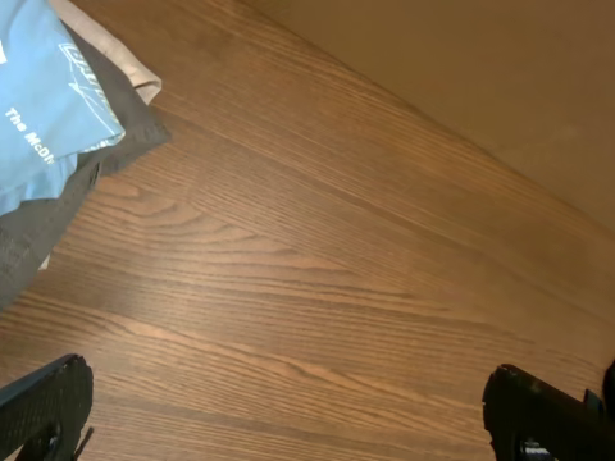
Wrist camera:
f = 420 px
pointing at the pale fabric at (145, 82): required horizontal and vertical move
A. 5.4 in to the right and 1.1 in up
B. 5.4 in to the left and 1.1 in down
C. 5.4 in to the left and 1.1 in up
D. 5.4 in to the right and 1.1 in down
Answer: C
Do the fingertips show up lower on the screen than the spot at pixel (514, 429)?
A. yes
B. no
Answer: B
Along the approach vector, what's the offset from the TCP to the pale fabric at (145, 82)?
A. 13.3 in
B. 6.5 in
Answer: A
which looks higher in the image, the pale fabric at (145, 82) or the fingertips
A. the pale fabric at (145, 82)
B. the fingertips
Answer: A
